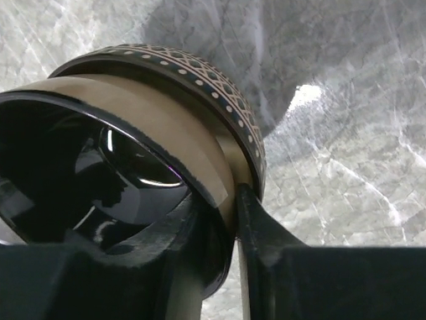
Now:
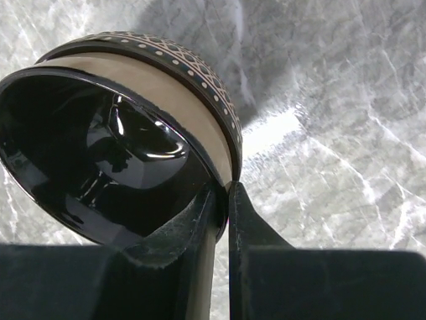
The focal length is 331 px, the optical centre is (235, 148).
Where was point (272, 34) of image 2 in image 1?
[296, 56]
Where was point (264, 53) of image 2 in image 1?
[286, 75]
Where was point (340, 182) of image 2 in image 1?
[364, 204]
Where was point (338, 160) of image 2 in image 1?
[363, 183]
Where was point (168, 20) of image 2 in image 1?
[182, 39]
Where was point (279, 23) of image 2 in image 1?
[303, 44]
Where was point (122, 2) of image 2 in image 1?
[131, 19]
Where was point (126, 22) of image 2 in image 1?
[136, 39]
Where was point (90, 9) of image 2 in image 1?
[98, 26]
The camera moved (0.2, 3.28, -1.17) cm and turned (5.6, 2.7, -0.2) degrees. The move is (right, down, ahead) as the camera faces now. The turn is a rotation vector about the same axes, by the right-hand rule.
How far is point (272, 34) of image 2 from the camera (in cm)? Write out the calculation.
Match in image 1: (296, 56)
Lens distortion: small
Without the rotation = (296, 56) rotated by (-5.6, -2.7, 0.2) degrees = (279, 91)
Disparity in y = 91 − 34 = 57 px
Pixels from centre = 91 − 148 = -57 px
Depth = (focal length × move down − pixels from centre × move ahead) / disparity = (331 × 3.28 − (-57) × (-1.17)) / 57 = (1085.68 − 66.69) / 57 = 1018.99 / 57 = 17.9 cm
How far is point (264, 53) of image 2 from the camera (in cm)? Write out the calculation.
Match in image 1: (286, 75)
Lens distortion: small
Without the rotation = (286, 75) rotated by (-5.6, -2.7, 0.2) degrees = (270, 109)
Disparity in y = 109 − 53 = 56 px
Pixels from centre = 109 − 148 = -39 px
Depth = (focal length × move down − pixels from centre × move ahead) / disparity = (331 × 3.28 − (-39) × (-1.17)) / 56 = (1085.68 − 45.63) / 56 = 1040.05 / 56 = 18.6 cm
